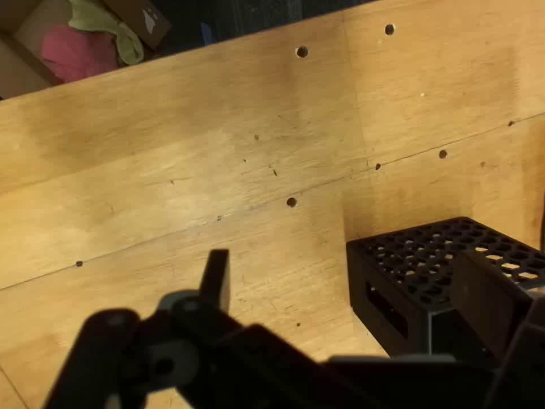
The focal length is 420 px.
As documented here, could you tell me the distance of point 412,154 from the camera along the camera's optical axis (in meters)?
0.411

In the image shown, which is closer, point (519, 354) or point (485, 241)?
point (519, 354)

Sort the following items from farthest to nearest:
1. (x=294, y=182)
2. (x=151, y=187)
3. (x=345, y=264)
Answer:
(x=345, y=264) → (x=294, y=182) → (x=151, y=187)

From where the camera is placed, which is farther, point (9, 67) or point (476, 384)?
point (9, 67)

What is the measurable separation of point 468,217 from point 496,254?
78mm

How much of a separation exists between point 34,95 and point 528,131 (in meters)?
0.462

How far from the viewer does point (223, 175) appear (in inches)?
14.69

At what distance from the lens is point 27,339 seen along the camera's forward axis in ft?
1.233

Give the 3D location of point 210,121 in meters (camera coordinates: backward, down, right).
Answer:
(-0.357, -0.071, -0.053)

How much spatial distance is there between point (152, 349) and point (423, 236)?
0.353 metres

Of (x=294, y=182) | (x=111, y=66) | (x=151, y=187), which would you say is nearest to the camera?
(x=151, y=187)

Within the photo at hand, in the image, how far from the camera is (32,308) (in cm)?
36.9

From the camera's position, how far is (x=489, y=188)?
44.5 cm

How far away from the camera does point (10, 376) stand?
383 millimetres

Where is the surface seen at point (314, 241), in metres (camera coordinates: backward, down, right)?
(-0.414, 0.037, 0.042)

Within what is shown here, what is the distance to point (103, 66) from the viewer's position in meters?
1.049

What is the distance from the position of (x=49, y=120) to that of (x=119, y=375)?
29.8cm

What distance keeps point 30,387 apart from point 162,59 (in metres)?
0.328

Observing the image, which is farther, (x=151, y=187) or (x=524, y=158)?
(x=524, y=158)

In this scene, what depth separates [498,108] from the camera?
419 millimetres

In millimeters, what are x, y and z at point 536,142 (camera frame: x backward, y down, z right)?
(-441, -65, 276)

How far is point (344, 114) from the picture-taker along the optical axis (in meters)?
0.383

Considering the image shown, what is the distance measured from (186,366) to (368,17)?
34.0 centimetres
